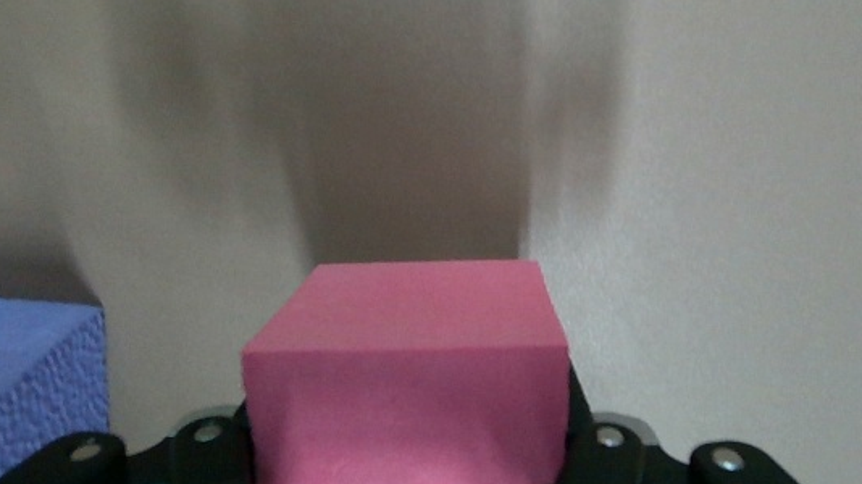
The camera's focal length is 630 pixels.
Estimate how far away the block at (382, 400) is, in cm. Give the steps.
Real size ≈ 5.9 cm
Edge pixels: (247, 400), (567, 400)
Size in pixels = 567 - 247 = 320 px
Distance = focal length · real size / size in pixels = 630 · 5.9 / 320 = 11.6 cm
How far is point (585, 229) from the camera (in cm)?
19.1
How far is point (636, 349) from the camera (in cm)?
20.1
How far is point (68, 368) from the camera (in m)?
0.186
